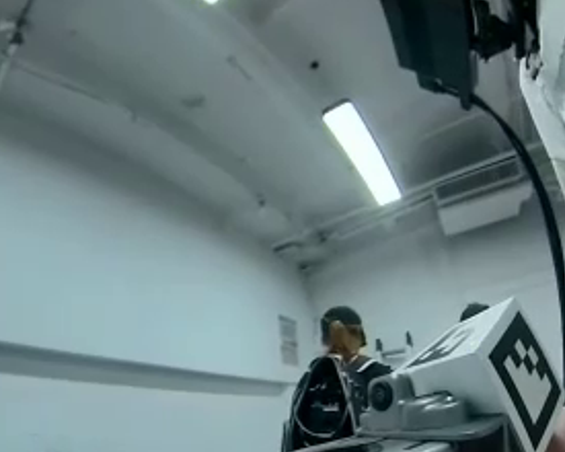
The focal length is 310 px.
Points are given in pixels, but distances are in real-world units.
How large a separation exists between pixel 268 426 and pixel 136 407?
1611 mm

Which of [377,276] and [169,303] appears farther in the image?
[377,276]

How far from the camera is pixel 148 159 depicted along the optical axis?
2456 millimetres

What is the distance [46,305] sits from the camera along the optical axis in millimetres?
1316

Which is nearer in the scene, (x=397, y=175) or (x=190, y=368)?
(x=190, y=368)

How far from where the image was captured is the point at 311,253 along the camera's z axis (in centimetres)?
400.8

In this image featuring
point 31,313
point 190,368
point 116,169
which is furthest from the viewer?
point 116,169

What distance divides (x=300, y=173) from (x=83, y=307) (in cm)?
230.1

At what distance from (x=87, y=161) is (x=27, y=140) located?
45.1 centimetres

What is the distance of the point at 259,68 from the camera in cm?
228.1

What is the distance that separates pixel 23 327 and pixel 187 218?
171.6 cm

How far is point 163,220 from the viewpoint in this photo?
2.433 meters

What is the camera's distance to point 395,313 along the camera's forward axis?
142.24 inches

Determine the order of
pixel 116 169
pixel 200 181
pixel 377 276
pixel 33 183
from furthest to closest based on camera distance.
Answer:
1. pixel 377 276
2. pixel 200 181
3. pixel 116 169
4. pixel 33 183

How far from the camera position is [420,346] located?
334.0cm

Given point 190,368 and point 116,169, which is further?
point 116,169

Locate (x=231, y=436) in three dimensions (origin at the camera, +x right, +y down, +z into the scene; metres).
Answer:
(-0.318, 1.765, 2.264)

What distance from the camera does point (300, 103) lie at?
8.411 ft

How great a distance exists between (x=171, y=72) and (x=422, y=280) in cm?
314.7

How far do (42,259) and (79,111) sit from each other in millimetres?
1139

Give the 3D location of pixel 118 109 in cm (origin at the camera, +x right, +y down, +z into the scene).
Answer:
(-98.4, -82.7, 191.6)

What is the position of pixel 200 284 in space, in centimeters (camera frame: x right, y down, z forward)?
(-64.8, 46.0, 248.8)

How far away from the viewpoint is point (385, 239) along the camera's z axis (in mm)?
4035
